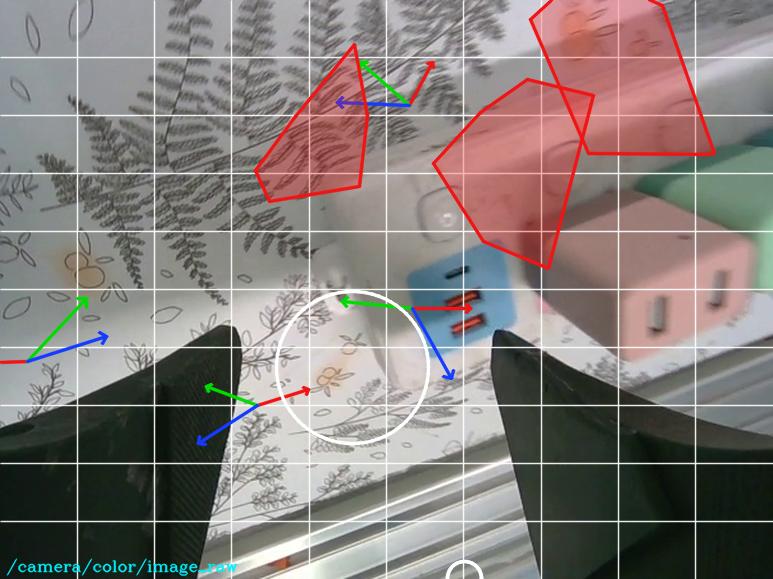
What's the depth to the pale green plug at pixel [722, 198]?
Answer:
5.3 inches
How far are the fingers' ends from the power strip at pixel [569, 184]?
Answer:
3.2 inches
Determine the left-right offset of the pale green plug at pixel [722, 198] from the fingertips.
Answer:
right 3.8 inches
